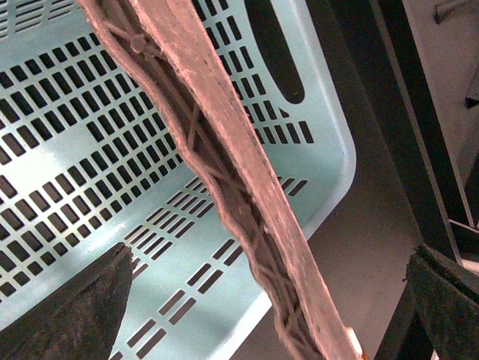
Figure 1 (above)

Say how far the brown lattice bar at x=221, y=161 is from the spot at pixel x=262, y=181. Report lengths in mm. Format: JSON {"estimate_mm": 13}
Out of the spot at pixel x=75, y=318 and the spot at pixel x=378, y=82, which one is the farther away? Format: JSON {"estimate": "spot at pixel x=378, y=82"}
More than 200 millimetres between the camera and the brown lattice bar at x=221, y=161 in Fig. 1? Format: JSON {"estimate": false}
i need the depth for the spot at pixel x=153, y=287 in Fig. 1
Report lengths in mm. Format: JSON {"estimate_mm": 288}
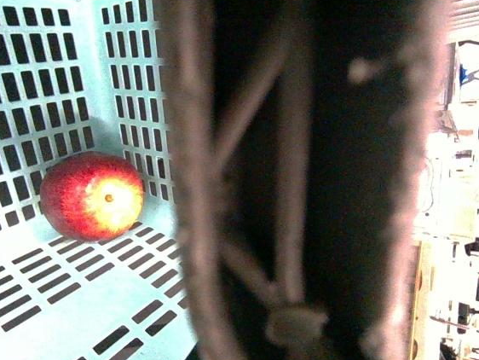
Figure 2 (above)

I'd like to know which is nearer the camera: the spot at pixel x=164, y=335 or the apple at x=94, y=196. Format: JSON {"estimate": "spot at pixel x=164, y=335"}
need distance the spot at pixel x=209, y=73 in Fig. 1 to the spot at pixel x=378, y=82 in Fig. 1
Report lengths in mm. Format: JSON {"estimate_mm": 638}
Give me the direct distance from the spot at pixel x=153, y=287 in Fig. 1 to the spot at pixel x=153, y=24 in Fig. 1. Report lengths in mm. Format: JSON {"estimate_mm": 257}
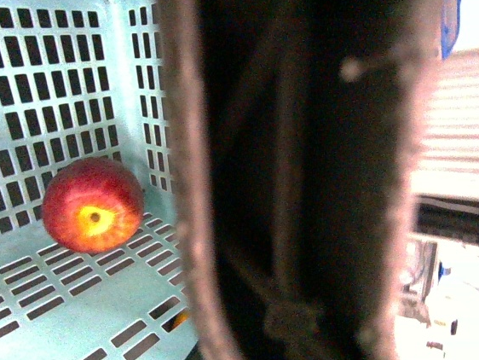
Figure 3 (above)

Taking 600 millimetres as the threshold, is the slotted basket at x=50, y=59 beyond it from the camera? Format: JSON {"estimate": false}
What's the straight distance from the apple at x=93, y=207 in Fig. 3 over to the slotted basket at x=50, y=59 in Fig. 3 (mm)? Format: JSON {"estimate_mm": 124}
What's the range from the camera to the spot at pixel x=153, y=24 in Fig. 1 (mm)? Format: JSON {"estimate_mm": 69}
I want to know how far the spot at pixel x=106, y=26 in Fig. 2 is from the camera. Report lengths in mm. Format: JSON {"estimate_mm": 271}
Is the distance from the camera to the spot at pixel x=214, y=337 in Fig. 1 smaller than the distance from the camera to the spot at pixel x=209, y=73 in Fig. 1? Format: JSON {"estimate": false}
